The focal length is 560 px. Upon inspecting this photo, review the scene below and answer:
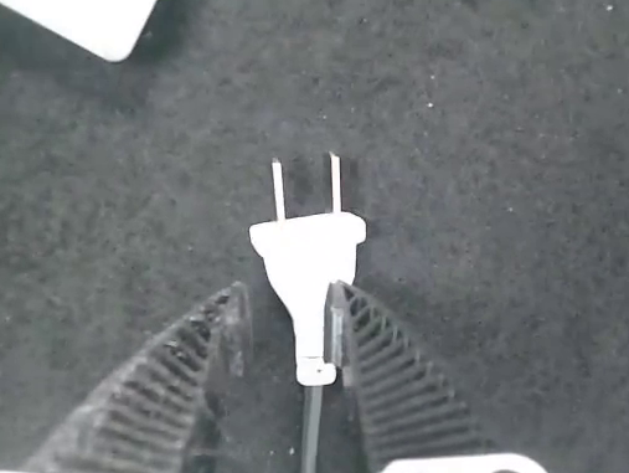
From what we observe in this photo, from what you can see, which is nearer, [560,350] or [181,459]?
[181,459]

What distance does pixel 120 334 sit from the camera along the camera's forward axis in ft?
0.412

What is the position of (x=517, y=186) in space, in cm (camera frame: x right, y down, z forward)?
(4.7, -1.2, 13.2)

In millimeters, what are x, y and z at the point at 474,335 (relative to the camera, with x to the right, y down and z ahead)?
(38, 23, 134)

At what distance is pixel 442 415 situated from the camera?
0.295 ft

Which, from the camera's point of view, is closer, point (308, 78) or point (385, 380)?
point (385, 380)

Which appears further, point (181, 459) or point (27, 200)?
point (27, 200)

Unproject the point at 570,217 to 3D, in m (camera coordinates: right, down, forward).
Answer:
(0.060, -0.004, 0.134)

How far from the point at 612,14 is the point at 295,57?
0.241ft

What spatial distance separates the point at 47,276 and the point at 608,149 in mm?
130

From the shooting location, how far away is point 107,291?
0.407 ft

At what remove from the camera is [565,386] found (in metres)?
0.138

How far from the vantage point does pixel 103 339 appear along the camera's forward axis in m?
0.125

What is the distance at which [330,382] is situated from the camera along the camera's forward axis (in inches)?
5.10

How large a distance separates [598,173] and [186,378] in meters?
0.104

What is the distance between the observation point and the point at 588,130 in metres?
0.132

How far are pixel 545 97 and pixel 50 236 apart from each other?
115 millimetres

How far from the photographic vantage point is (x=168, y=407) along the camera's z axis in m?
0.089

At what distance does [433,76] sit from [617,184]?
0.167 ft

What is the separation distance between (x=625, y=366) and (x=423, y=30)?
9.4 centimetres

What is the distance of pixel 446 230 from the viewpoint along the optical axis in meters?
0.131
